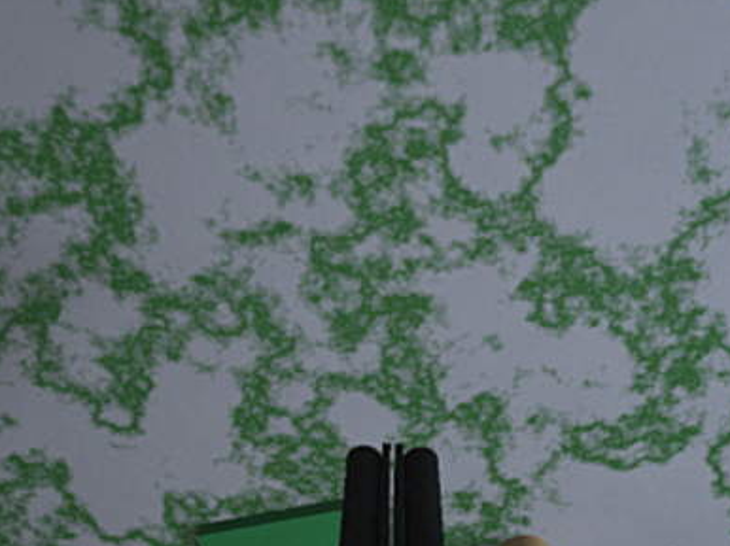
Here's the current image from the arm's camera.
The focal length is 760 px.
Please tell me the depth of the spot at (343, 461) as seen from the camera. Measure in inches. I'd say 10.9 inches.
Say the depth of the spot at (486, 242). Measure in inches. Somewhere near 9.2 inches.
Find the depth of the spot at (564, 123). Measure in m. Depth: 0.217 metres.
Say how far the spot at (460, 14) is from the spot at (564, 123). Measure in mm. I get 43 millimetres.
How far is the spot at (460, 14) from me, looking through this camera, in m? Close to 0.204 metres.
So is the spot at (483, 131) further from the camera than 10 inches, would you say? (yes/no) no
